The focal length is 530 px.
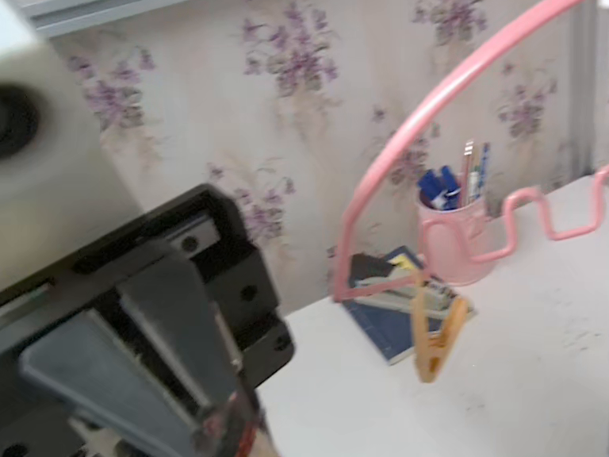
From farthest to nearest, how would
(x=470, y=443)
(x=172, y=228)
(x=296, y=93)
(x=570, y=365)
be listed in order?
1. (x=296, y=93)
2. (x=570, y=365)
3. (x=470, y=443)
4. (x=172, y=228)

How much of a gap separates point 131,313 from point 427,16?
69.0 centimetres

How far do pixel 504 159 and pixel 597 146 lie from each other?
6.72 inches

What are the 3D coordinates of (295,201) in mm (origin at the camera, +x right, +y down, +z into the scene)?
(-5, -32, 807)

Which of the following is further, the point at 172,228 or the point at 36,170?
the point at 172,228

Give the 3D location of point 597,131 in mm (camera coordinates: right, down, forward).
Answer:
(498, -161, 852)

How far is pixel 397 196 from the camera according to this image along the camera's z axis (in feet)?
2.780

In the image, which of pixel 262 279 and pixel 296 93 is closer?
pixel 262 279

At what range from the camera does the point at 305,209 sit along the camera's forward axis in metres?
0.814

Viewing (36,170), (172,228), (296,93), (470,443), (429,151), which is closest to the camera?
(36,170)

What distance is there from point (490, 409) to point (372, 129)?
1.373 ft

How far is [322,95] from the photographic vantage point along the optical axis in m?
0.762

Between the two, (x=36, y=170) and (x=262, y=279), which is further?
(x=262, y=279)

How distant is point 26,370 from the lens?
0.510 ft

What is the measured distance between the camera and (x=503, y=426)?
1.681 ft

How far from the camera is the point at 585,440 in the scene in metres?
0.464

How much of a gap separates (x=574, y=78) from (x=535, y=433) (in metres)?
0.586

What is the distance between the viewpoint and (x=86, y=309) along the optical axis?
0.551ft

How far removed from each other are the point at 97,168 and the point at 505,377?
511 mm

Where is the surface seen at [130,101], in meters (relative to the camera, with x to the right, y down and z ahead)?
(-0.184, -0.127, 0.713)

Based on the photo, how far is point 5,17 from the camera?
0.422ft

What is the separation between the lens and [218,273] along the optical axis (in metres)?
0.190

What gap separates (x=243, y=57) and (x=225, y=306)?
0.573 meters
